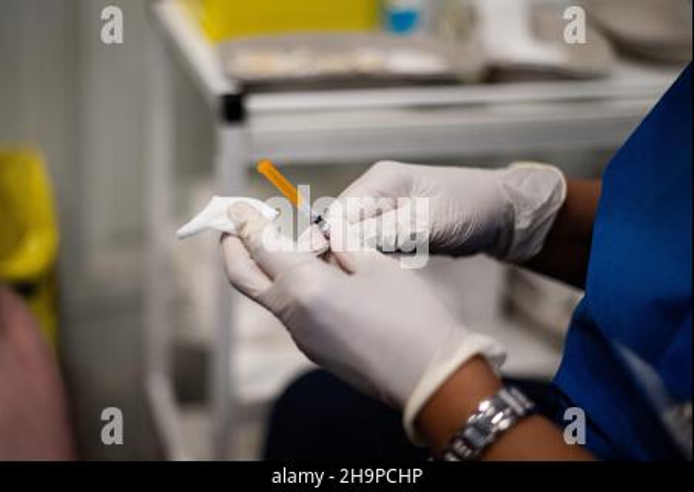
How far apart, point to point, are the white latex glove located at x=355, y=315 and the latex glove cuff located at x=446, y=372, in centimetres?
=> 7 cm
Distance of the needle located at x=292, y=193 from the lens, in centimetres?
=> 109 cm
depth check: the latex glove cuff located at x=446, y=372 vs the spot at pixel x=298, y=420, which is farther
=> the spot at pixel x=298, y=420
Between the spot at pixel x=384, y=242 and the spot at pixel x=636, y=84, what's closest to the camera?
=> the spot at pixel x=384, y=242
Tell me the distance between the camera and the wristwatch located at x=488, y=424. In centimetres, please.
=> 96 cm
